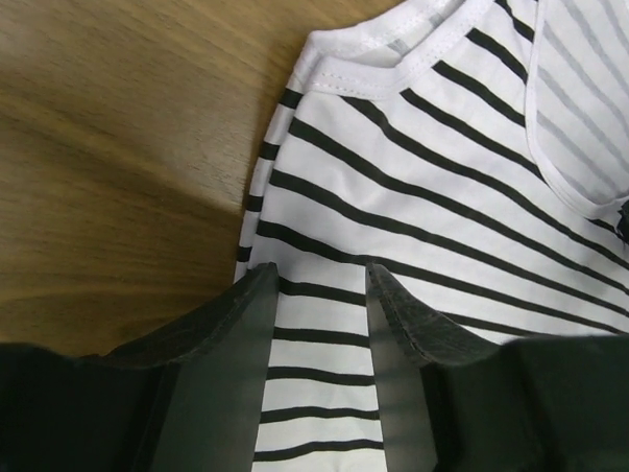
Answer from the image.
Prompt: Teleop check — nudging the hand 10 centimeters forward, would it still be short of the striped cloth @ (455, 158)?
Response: no

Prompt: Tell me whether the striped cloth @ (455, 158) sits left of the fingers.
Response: no

